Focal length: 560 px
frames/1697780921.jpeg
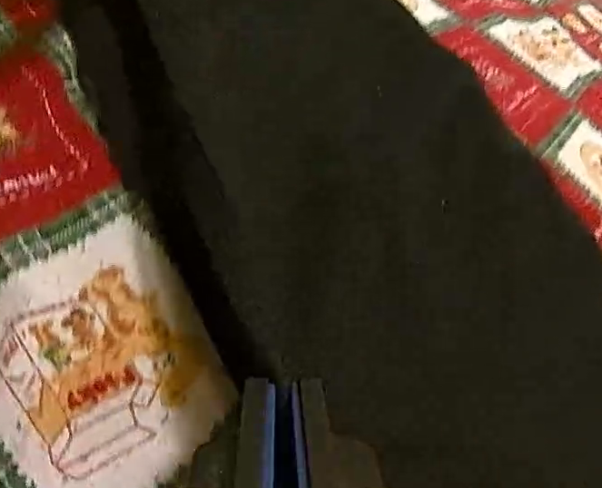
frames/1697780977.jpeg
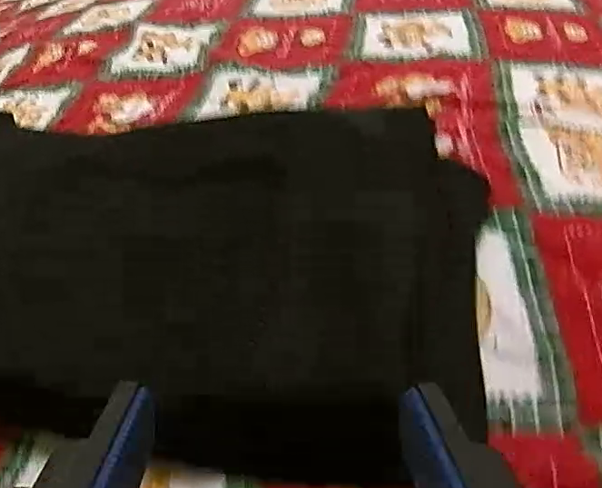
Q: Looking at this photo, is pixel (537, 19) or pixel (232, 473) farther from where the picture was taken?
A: Pixel (537, 19).
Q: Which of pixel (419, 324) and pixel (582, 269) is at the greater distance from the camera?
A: Pixel (582, 269).
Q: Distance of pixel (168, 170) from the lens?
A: 22 cm.
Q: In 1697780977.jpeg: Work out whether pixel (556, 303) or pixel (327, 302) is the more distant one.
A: Pixel (556, 303).
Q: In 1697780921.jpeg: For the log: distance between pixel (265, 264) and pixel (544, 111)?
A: 24 cm.
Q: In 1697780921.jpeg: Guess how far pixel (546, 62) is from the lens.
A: 38 cm.
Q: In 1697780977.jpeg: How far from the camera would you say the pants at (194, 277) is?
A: 17 cm.
